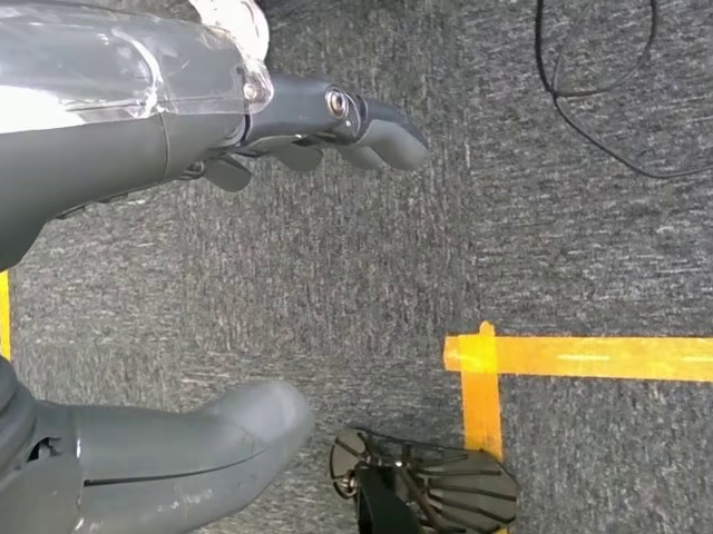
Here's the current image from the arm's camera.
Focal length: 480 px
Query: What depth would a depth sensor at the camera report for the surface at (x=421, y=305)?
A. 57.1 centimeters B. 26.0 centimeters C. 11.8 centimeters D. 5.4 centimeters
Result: A. 57.1 centimeters
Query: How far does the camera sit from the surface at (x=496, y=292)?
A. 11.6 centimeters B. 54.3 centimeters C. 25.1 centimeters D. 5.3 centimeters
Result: B. 54.3 centimeters
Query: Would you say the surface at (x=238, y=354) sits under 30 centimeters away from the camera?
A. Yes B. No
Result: B. No
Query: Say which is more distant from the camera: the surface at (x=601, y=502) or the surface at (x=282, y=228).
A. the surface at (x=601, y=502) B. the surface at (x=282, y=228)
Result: B. the surface at (x=282, y=228)
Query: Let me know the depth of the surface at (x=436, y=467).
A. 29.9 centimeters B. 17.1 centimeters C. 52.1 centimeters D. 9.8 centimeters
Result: C. 52.1 centimeters
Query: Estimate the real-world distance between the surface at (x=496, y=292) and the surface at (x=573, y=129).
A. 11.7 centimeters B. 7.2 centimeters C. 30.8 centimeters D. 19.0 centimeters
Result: D. 19.0 centimeters
